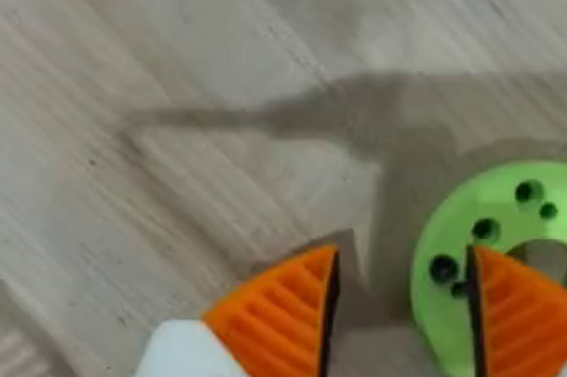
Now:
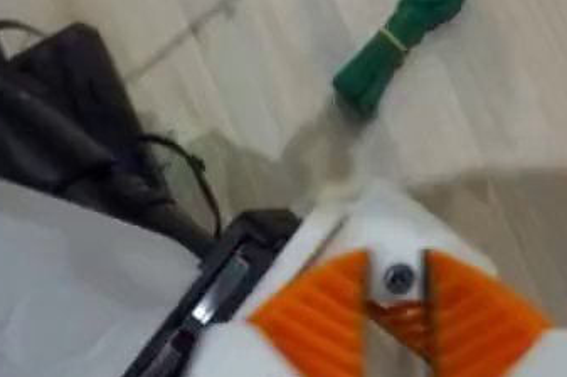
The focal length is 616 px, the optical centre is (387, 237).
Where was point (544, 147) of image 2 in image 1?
out of view
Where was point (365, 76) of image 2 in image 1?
out of view
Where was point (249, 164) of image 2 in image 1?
out of view
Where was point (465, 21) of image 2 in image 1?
out of view
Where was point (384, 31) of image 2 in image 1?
out of view
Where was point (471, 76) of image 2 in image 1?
out of view
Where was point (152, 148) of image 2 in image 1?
out of view
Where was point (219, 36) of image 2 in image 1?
out of view
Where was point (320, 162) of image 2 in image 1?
out of view
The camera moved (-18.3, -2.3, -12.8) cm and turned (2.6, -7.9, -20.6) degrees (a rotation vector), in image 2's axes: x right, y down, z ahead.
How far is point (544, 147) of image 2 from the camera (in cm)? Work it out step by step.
Same point in image 1: out of view, so can't triangulate
Depth by eye ≈ 36.2 cm
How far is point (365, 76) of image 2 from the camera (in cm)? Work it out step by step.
Same point in image 1: out of view, so can't triangulate
Depth by eye ≈ 35.5 cm
